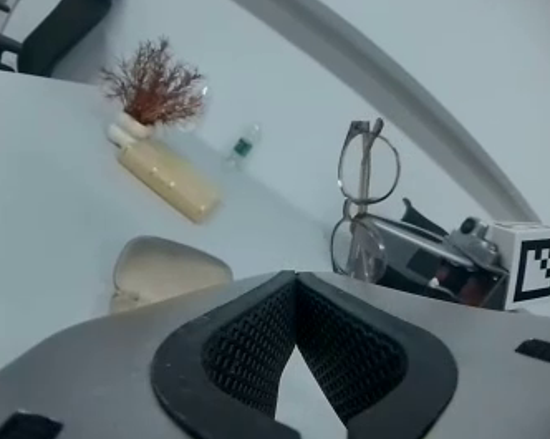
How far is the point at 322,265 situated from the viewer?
0.771 meters

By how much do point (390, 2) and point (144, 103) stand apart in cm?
95.0

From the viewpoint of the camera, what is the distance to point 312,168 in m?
1.058

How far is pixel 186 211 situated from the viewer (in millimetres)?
509

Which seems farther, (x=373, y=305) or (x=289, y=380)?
(x=289, y=380)

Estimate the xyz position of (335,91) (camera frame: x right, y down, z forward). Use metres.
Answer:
(0.256, -0.528, 0.935)

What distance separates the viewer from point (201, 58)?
890mm

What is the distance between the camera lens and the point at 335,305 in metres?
0.091

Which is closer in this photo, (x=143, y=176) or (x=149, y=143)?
(x=143, y=176)

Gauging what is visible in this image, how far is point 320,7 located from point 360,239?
3.127ft

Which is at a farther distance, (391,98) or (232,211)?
(391,98)

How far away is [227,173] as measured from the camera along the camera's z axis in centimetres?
90.3

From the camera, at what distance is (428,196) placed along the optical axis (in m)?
1.101

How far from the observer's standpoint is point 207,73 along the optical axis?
914 millimetres

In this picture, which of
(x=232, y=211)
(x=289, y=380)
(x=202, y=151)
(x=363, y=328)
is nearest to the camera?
(x=363, y=328)

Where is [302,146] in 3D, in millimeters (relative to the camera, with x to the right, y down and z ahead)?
(116, -306, 1024)

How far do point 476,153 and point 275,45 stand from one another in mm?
1056

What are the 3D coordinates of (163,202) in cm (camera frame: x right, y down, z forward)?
(-23.0, -2.7, 50.0)

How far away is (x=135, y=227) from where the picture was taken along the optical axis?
394 millimetres

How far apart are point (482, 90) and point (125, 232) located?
1316 millimetres

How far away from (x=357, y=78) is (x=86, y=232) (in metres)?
1.055

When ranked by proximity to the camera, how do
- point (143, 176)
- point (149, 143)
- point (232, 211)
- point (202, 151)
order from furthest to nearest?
point (202, 151) → point (232, 211) → point (149, 143) → point (143, 176)

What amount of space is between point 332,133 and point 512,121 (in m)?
0.881
